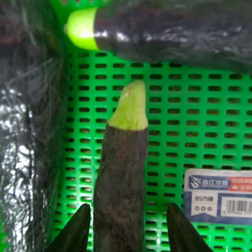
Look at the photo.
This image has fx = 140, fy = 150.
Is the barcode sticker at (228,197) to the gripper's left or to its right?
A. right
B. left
A
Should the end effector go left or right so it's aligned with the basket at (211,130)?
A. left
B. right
B
